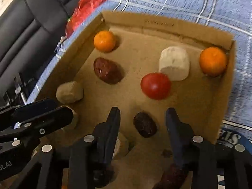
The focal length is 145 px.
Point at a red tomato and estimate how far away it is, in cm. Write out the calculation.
Position in the image: (156, 86)
Endpoints: (140, 86), (171, 86)
Size in pixels = 171 - 140 = 31 px
Physical size ≈ 3.1 cm
Depth = focal length × physical size / size in pixels = 145 × 3.1 / 31 = 14.5 cm
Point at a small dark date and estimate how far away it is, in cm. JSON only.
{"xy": [145, 124], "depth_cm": 13.9}
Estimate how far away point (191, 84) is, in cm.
15.9
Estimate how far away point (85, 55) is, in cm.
21.7
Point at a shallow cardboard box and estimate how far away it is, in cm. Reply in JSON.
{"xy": [226, 95], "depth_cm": 11.7}
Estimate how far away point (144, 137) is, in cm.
14.4
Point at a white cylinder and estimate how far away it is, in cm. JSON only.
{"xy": [174, 64], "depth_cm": 14.4}
